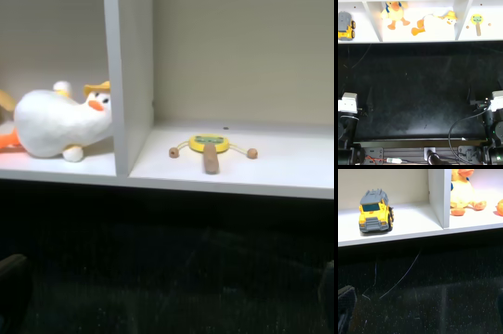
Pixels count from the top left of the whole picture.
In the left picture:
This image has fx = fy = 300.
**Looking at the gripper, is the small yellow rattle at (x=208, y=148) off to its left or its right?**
right

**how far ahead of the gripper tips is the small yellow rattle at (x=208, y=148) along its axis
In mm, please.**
approximately 258 mm

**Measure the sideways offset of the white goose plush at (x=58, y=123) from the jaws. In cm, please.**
13.1 cm to the left

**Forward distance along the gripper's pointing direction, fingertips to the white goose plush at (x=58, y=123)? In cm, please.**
approximately 23.2 cm

